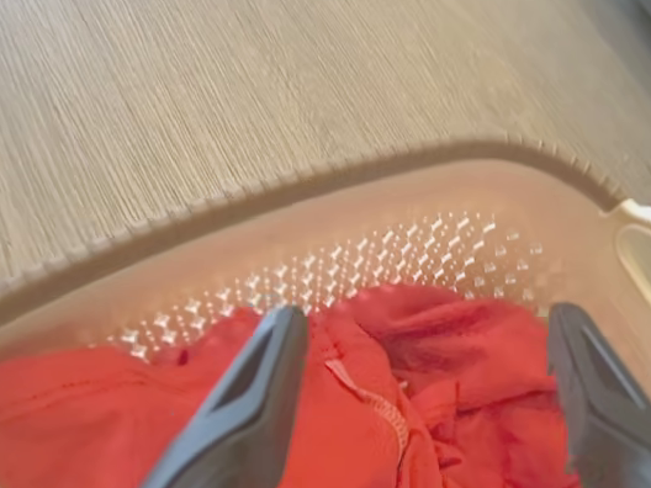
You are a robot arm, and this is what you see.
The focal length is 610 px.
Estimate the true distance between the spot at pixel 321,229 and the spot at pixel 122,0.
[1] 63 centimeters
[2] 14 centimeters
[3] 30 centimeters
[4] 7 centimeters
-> 3
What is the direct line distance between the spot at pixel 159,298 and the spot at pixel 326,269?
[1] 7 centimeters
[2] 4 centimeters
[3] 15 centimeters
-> 1
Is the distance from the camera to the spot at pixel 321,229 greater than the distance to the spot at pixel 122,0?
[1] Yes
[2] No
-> 2
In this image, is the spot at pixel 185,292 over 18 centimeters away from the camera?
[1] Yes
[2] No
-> 1
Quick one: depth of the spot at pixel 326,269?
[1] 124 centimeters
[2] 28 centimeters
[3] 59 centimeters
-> 2
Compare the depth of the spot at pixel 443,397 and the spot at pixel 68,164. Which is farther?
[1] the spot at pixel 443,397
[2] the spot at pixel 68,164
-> 2
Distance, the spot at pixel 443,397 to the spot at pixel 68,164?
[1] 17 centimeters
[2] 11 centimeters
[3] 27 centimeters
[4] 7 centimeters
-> 3
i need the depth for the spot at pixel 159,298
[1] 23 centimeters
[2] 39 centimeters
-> 1
